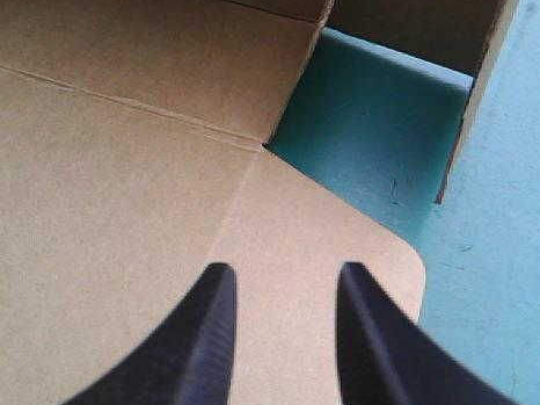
Question: Of point (82, 48) and point (88, 230), which one is farther from the camera? Answer in a sentence.
Answer: Of point (88, 230) and point (82, 48), the more remote from the camera is point (82, 48).

Question: Tell which is farther away: point (13, 161) or point (249, 364). Answer in a sentence.
Answer: Measured from the camera, the farther of point (13, 161) and point (249, 364) is point (13, 161).

Question: distance camera point (110, 144)
Answer in a sentence.
Answer: Looking through the camera, point (110, 144) is about 30.1 centimeters away.

Question: 20 centimeters: is point (408, 346) farther than that from the camera? Yes or no?
Answer: no

Question: How far is point (392, 221) from where the picture was taken? Answer in a sentence.
Answer: The camera is separated from point (392, 221) by 27.9 centimeters.

Question: How far apart, point to point, are point (110, 144) and point (88, 230)? Answer in a sentence.
Answer: From point (110, 144) to point (88, 230) it is 5.0 centimeters.

Question: Estimate the true distance between point (249, 364) and point (13, 161). Answer in a sentence.
Answer: As the crow flies, point (249, 364) to point (13, 161) is 16.0 centimeters.

